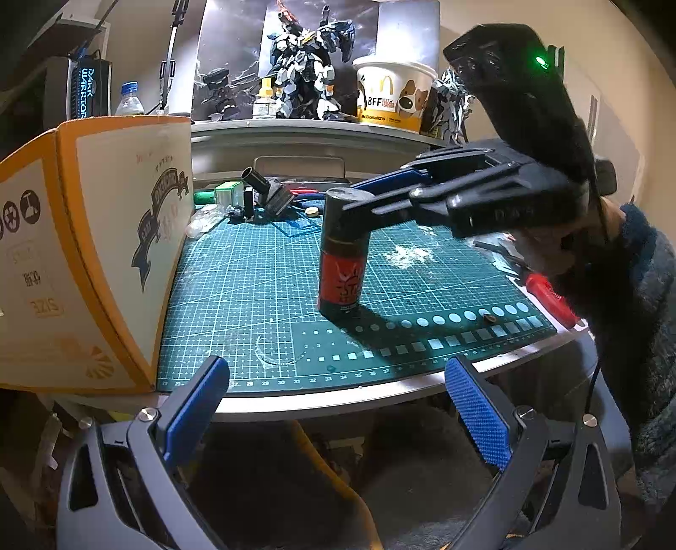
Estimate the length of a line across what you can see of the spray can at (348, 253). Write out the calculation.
Real size: about 3.1 cm
Edge pixels: (321, 251), (367, 255)
Size in pixels = sqrt((367 - 321)^2 + (255 - 251)^2) = 46 px
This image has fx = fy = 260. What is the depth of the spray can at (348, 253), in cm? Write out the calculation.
Depth = focal length * real size / size in pixels = 260 * 3.1 / 46 = 17.5 cm
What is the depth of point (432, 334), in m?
0.200
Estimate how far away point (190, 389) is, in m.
0.080
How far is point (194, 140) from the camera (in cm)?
47.2
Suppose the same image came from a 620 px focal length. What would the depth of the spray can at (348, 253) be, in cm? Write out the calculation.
Depth = focal length * real size / size in pixels = 620 * 3.1 / 46 = 41.8 cm
